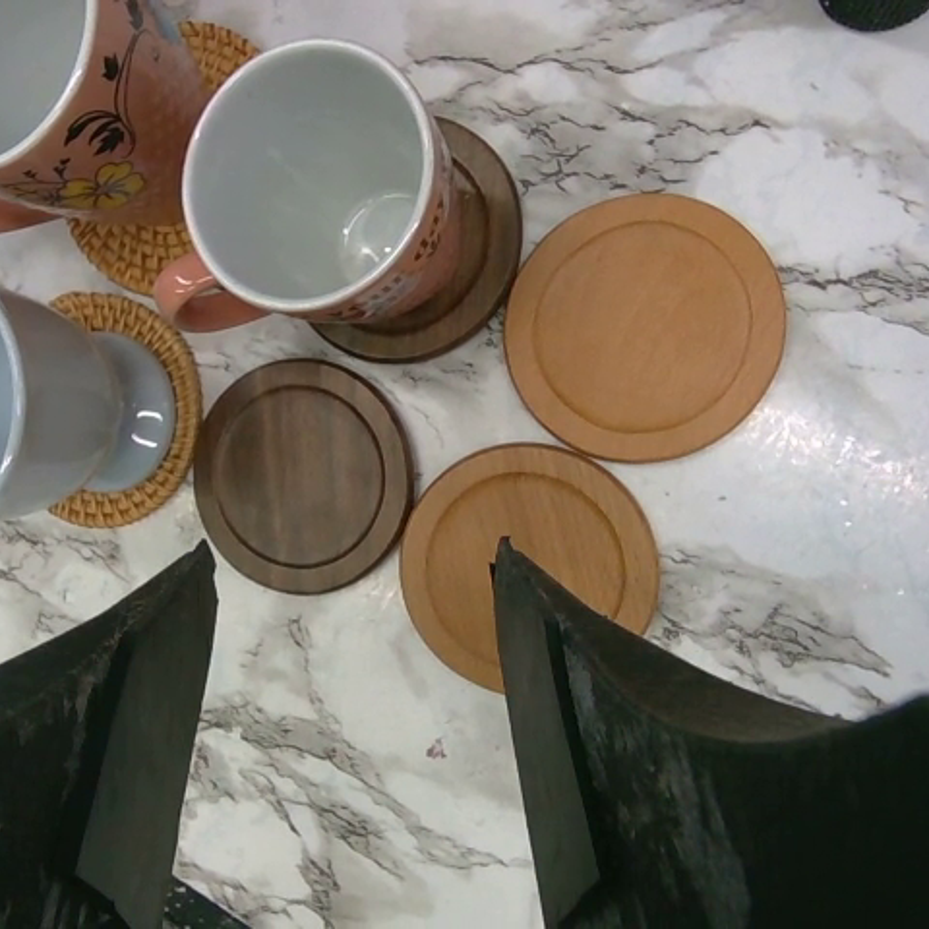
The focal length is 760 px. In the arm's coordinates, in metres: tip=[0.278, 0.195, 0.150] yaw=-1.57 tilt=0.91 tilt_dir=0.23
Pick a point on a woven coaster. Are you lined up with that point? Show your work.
Woven coaster: at (101, 310)
Going straight down, the gripper lands at: (470, 525)
Offset right in the picture ≈ -0.152 m
Offset up in the picture ≈ 0.088 m
Picture right, in the arm's axes = (cos(yaw), sin(yaw)) = (cos(-1.57), sin(-1.57)) = (0.001, -1.000)
Picture up, in the arm's axes = (-sin(yaw), cos(yaw)) = (1.000, 0.001)
Move = offset right × picture right + offset up × picture up = -0.152 × (0.001, -1.000) + 0.088 × (1.000, 0.001) = (0.088, 0.152) m
Goal = tip + move = (0.278, 0.195) + (0.088, 0.152) = (0.366, 0.347) m
Distance to move = √(0.088² + 0.152²) = 0.176 m
Lined up (within 0.02 m)? 0.176 ≥ 0.02, so no
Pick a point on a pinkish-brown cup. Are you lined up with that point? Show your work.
Pinkish-brown cup: at (322, 198)
Going straight down, the gripper lands at: (470, 525)
Offset right in the picture ≈ -0.042 m
Offset up in the picture ≈ 0.112 m
Picture right, in the arm's axes = (cos(yaw), sin(yaw)) = (cos(-1.57), sin(-1.57)) = (0.001, -1.000)
Picture up, in the arm's axes = (-sin(yaw), cos(yaw)) = (1.000, 0.001)
Move = offset right × picture right + offset up × picture up = -0.042 × (0.001, -1.000) + 0.112 × (1.000, 0.001) = (0.112, 0.042) m
Goal = tip + move = (0.278, 0.195) + (0.112, 0.042) = (0.390, 0.237) m
Distance to move = √(0.112² + 0.042²) = 0.120 m
Lined up (within 0.02 m)? 0.120 ≥ 0.02, so no
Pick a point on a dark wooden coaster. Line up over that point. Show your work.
Dark wooden coaster: at (304, 473)
Going straight down, the gripper lands at: (470, 525)
Offset right in the picture ≈ -0.063 m
Offset up in the picture ≈ 0.020 m
Picture right, in the arm's axes = (cos(yaw), sin(yaw)) = (cos(-1.57), sin(-1.57)) = (0.001, -1.000)
Picture up, in the arm's axes = (-sin(yaw), cos(yaw)) = (1.000, 0.001)
Move = offset right × picture right + offset up × picture up = -0.063 × (0.001, -1.000) + 0.020 × (1.000, 0.001) = (0.020, 0.063) m
Goal = tip + move = (0.278, 0.195) + (0.020, 0.063) = (0.298, 0.258) m
Distance to move = √(0.020² + 0.063²) = 0.066 m
Lined up to begin with (within 0.02 m)? 0.066 ≥ 0.02, so no
